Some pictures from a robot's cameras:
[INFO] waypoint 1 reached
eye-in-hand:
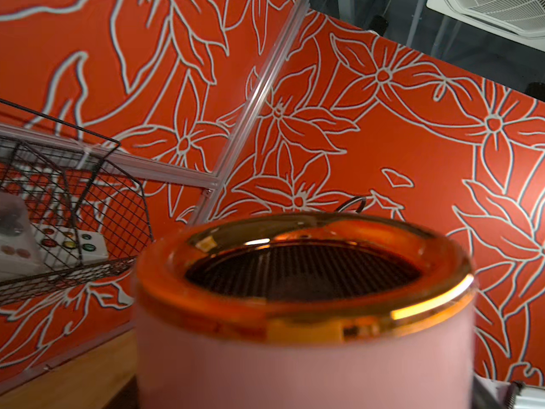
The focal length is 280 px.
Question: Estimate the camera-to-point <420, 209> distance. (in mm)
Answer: 681 millimetres

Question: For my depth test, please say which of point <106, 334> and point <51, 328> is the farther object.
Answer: point <106, 334>

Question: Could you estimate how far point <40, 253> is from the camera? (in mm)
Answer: 328 millimetres

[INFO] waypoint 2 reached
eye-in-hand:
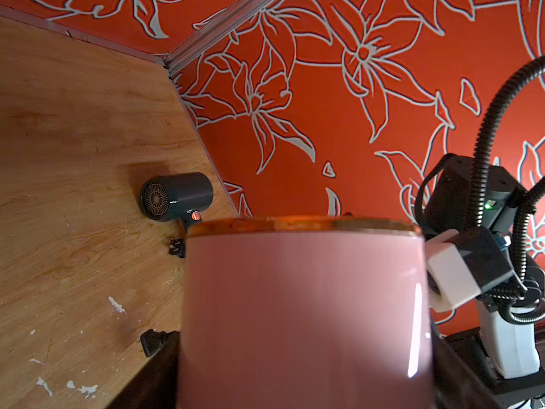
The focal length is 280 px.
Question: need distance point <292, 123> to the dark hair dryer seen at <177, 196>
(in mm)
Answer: 374 millimetres

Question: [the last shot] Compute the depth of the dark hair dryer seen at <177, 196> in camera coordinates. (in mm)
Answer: 498 millimetres

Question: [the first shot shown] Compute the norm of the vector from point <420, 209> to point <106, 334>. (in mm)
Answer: 802 millimetres

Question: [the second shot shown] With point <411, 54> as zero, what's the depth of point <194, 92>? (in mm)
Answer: 195 millimetres

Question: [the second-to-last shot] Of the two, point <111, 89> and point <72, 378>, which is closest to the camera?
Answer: point <111, 89>

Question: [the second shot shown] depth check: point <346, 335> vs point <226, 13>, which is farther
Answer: point <226, 13>

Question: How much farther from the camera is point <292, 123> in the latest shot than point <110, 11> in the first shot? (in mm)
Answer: 346 millimetres

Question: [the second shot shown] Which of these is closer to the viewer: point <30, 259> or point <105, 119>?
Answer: point <30, 259>

